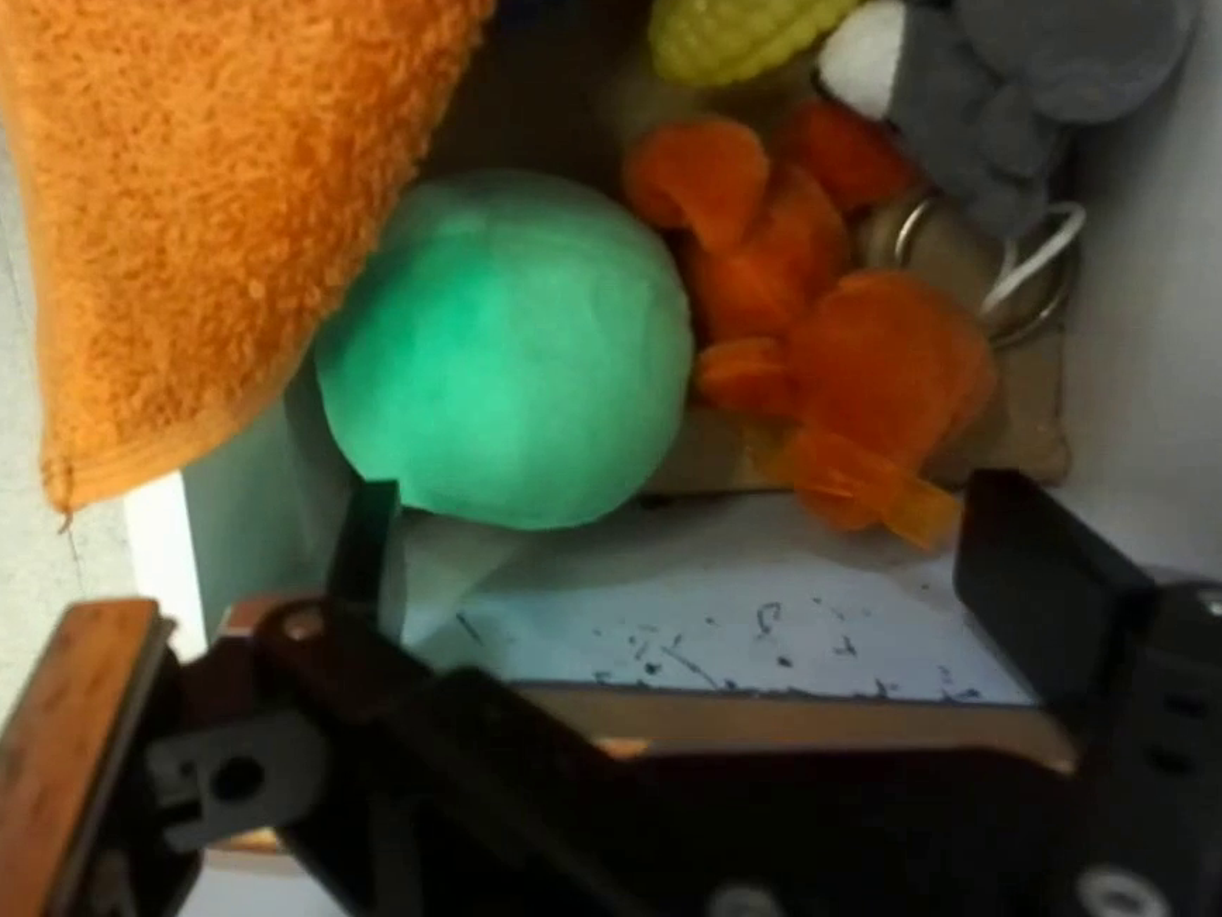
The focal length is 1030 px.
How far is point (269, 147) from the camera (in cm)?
13.0
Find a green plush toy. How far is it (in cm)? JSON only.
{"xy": [504, 348], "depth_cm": 16.5}
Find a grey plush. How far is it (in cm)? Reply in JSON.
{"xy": [1080, 16], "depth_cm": 15.0}
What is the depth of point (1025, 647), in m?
0.14
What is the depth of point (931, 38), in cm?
17.1
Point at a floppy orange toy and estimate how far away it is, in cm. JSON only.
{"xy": [884, 340], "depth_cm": 17.1}
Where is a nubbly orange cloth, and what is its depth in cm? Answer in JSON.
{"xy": [202, 157], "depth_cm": 13.3}
